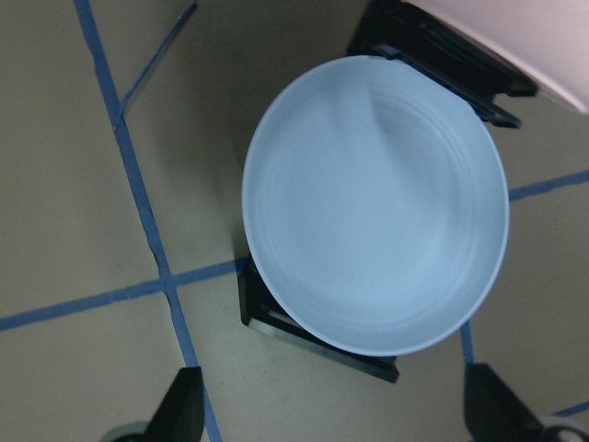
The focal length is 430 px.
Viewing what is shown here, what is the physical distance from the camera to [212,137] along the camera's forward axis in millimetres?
316

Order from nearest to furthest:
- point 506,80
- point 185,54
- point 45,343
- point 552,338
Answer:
1. point 506,80
2. point 185,54
3. point 45,343
4. point 552,338

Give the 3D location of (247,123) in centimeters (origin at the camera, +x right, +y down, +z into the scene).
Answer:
(-3.7, -7.4, 31.8)

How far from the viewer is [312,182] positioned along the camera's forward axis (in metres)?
0.312

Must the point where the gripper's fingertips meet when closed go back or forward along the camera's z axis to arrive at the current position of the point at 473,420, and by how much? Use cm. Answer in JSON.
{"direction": "back", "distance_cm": 2.2}

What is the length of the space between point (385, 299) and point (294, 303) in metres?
0.079

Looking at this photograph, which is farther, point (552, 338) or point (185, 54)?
point (552, 338)

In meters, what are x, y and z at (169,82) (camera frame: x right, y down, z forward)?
(-0.090, -0.100, 0.303)

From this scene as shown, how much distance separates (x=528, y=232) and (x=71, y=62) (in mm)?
391

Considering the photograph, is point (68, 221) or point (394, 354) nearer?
point (394, 354)

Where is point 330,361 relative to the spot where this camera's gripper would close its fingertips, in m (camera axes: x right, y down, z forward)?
(0.017, 0.065, 0.216)

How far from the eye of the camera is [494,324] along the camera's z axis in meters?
0.398

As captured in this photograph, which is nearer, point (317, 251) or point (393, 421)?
point (317, 251)

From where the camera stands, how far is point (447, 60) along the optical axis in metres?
0.273

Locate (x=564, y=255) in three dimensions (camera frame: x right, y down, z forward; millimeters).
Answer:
(248, 30, 395)

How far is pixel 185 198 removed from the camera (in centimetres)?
32.2

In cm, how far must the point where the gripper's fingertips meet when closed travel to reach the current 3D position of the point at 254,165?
14.8

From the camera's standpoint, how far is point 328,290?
1.036ft

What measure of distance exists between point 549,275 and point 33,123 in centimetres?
44.6

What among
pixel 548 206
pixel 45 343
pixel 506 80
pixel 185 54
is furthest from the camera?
pixel 548 206

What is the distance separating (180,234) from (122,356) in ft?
0.366

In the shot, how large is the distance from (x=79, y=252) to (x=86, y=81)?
12.3cm

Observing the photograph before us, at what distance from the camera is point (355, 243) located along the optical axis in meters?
0.328

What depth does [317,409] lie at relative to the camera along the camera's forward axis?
385mm

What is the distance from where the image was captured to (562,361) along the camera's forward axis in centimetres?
42.3

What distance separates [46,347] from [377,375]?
0.253 m

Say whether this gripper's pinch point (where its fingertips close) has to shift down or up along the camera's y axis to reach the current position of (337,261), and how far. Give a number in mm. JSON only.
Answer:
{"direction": "up", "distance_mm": 28}
